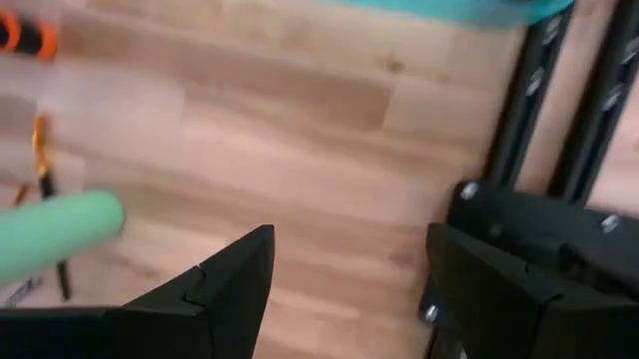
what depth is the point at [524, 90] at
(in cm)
24.3 centimeters
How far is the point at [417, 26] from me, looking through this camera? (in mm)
252 millimeters
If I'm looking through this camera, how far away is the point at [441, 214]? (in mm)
276 millimeters
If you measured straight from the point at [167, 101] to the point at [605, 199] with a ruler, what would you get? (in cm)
37.7 centimeters
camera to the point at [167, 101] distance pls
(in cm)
28.0 centimeters
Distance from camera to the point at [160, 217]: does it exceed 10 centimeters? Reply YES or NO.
YES
